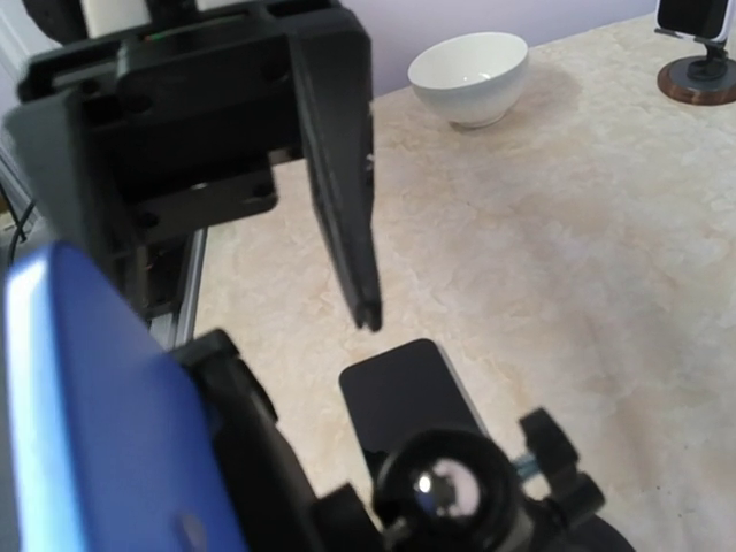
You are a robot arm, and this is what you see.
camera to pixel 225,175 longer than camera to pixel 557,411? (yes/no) no
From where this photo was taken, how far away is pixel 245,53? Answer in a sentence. That's 150 millimetres.
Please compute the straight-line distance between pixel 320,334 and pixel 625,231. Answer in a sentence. It comes to 241 millimetres.
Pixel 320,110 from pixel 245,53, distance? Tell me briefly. About 29 millimetres, straight-line.
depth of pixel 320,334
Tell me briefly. Depth: 439 millimetres.
